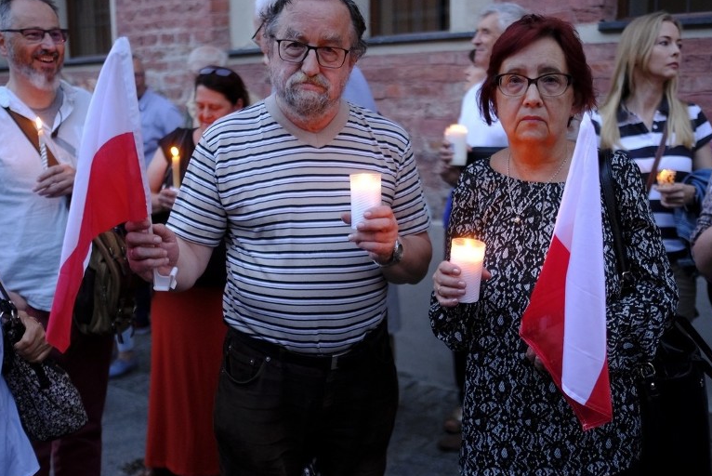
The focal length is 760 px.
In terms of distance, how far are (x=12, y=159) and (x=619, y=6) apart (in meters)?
3.77

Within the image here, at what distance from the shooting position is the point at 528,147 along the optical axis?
7.53 ft

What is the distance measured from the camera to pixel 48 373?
2.47 m

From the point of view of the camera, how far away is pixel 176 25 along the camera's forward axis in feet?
22.6

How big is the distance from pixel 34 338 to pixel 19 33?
1.44 meters

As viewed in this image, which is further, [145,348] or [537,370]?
[145,348]

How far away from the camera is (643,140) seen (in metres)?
3.65

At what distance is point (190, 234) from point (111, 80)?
643 millimetres

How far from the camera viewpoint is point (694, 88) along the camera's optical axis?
4418mm

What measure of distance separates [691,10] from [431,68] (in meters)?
1.72

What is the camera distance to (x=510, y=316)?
7.31 ft

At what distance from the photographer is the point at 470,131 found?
398 centimetres

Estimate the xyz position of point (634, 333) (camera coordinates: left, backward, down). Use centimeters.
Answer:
(-78, -215, 27)

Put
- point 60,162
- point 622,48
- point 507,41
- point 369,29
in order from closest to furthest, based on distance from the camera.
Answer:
point 507,41, point 60,162, point 622,48, point 369,29

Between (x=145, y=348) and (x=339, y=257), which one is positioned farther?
(x=145, y=348)

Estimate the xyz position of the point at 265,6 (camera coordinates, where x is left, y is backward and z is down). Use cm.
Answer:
(43, -362, -111)

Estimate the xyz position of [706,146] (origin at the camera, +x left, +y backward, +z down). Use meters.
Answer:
(-1.72, -3.74, -0.45)

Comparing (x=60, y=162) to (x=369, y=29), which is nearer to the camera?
(x=60, y=162)

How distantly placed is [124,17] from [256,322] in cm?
571

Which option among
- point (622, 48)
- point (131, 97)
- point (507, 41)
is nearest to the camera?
point (131, 97)

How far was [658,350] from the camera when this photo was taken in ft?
8.12

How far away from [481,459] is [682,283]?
1.90 m

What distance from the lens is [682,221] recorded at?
3461mm
